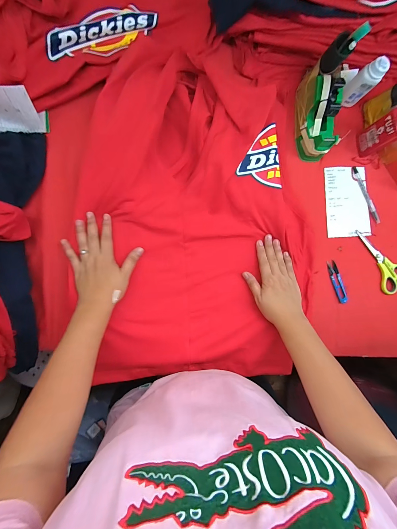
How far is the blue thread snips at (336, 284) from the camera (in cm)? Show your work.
Edges: (330, 261), (344, 303)
Actual span parallel to the image plane ≈ 10.6 cm
Apparent span = √((344 - 330)² + (303 - 261)²) = 44 px
Focal length ≈ 230 px
Distance from the camera = focal length · actual span / apparent span = 230 · 10.6 / 44 = 55.4 cm
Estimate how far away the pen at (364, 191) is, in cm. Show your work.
Edges: (352, 167), (378, 223)
Actual span parallel to the image plane ≈ 14.9 cm
Apparent span = √((378 - 352)² + (223 - 167)²) = 62 px
Distance from the camera = focal length · actual span / apparent span = 230 · 14.9 / 62 = 55.3 cm
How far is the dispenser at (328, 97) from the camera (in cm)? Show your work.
Edges: (345, 31), (308, 162)
Actual span parallel to the image plane ≈ 27.5 cm
Apparent span = √((345 - 308)² + (162 - 31)²) = 136 px
Distance from the camera = focal length · actual span / apparent span = 230 · 27.5 / 136 = 46.5 cm
